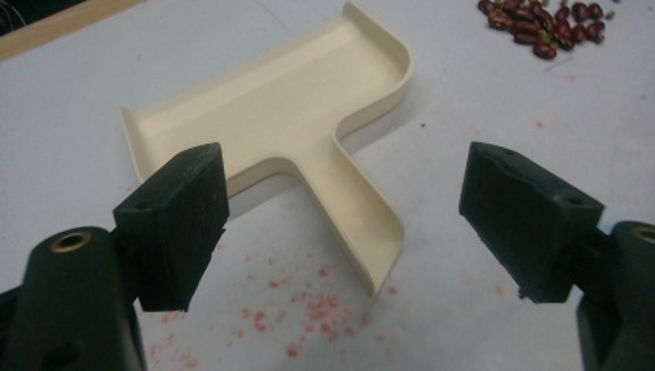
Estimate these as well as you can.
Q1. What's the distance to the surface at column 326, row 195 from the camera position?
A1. Approx. 18.0 centimeters

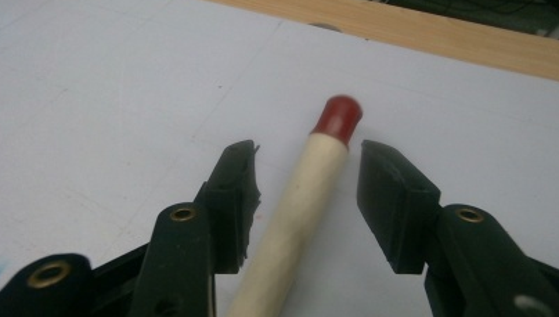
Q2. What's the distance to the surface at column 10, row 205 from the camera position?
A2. Approx. 18.1 centimeters

